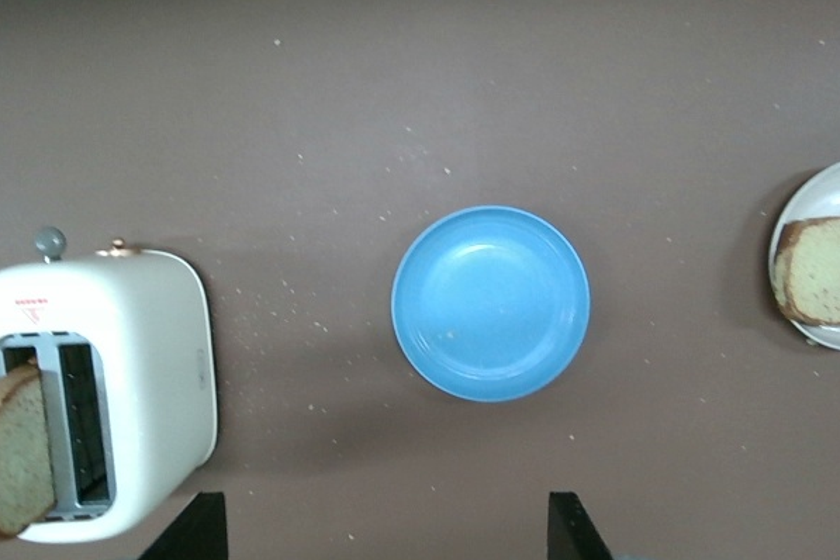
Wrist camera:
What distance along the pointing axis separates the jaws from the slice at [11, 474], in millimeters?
205 mm.

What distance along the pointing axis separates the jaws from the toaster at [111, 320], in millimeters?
246 mm.

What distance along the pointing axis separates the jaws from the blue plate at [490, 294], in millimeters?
403 mm.

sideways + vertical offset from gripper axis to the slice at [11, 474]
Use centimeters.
Left 27.7 cm; down 8.0 cm.

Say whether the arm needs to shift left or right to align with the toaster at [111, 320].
Left.

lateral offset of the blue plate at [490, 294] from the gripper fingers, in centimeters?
Right 7.8 cm.

